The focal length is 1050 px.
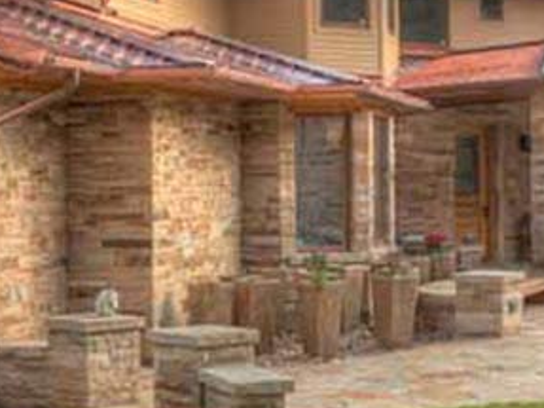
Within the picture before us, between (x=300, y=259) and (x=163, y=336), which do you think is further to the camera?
(x=300, y=259)

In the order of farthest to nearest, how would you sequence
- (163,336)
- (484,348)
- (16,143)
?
(484,348) → (16,143) → (163,336)

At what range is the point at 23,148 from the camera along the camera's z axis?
35.5 ft

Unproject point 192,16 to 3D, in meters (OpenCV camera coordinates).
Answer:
(-1.30, -3.02, 16.81)

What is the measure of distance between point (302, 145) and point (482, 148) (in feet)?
11.1

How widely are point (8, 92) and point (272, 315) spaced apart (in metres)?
4.09

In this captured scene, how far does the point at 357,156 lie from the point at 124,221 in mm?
5495

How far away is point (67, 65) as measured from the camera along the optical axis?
32.4ft

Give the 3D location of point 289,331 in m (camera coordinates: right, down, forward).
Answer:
(0.17, 1.53, 12.91)

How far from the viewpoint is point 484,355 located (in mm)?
12141

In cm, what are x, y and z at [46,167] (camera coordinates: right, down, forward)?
(-248, -39, 1131)

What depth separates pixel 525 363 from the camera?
11.6 metres

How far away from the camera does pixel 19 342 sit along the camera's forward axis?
10555 millimetres

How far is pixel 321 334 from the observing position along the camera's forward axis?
1194 centimetres

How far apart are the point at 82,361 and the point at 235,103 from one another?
5.55m

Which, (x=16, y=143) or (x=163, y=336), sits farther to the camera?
(x=16, y=143)

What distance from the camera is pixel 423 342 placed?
523 inches

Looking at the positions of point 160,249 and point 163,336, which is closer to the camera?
point 163,336

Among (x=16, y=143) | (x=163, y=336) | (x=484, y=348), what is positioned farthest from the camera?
(x=484, y=348)

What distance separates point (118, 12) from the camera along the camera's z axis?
14340 mm

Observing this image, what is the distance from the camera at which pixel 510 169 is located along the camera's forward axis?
20.3m

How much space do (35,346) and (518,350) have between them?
18.8 ft

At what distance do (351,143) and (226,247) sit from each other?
340cm
